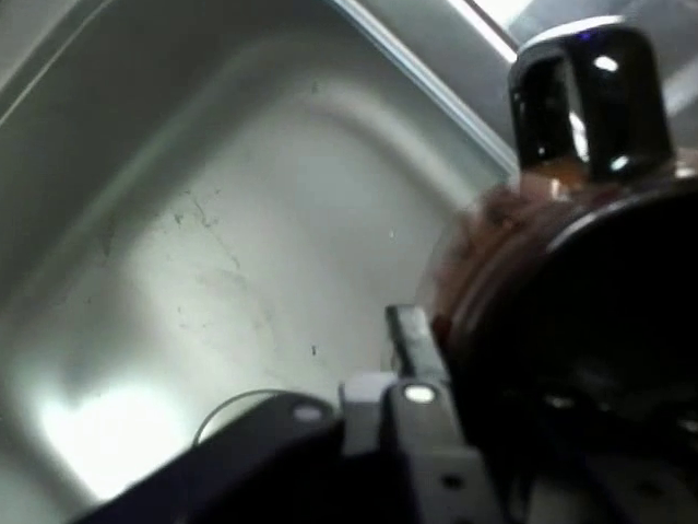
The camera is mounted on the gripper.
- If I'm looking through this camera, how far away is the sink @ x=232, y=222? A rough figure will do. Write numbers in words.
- forty-five centimetres
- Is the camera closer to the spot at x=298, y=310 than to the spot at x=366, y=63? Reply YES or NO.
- NO
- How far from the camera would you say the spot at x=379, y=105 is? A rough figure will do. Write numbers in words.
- forty-one centimetres
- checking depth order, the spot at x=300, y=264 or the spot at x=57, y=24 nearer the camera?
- the spot at x=57, y=24
